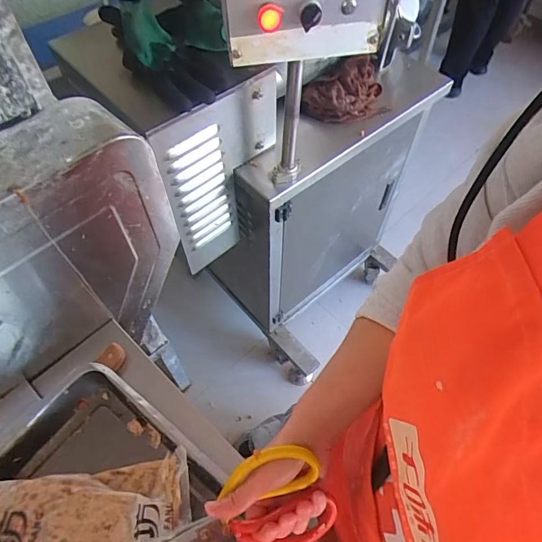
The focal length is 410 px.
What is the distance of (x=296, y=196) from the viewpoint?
80.7 cm

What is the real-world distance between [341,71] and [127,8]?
1.406 ft

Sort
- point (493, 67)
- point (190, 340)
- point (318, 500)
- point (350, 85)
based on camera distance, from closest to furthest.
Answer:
point (318, 500)
point (350, 85)
point (190, 340)
point (493, 67)

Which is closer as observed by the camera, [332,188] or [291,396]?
[332,188]

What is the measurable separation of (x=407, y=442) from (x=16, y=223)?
16.35 inches

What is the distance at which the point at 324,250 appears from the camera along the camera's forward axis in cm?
116.8

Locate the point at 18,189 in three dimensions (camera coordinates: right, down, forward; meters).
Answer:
(-0.250, -0.081, 0.403)

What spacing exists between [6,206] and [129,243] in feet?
0.581

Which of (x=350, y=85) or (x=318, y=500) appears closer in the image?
(x=318, y=500)

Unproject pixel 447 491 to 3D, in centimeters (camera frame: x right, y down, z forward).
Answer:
(9.1, 11.4, 21.0)

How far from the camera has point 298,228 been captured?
3.144ft

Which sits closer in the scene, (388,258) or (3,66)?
(3,66)

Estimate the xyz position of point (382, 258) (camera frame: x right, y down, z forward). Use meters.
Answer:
(0.413, -0.045, 1.507)

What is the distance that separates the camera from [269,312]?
123.5 cm

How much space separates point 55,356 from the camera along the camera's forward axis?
0.593 meters

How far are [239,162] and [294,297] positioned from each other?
590 mm

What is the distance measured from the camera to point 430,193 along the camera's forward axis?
1742 millimetres

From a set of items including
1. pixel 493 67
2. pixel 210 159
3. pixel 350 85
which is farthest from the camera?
pixel 493 67

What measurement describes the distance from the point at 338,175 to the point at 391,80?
0.336 m

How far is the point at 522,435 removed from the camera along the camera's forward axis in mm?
168

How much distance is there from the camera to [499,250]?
0.200m

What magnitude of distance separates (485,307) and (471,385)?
43 millimetres

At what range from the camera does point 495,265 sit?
202 mm
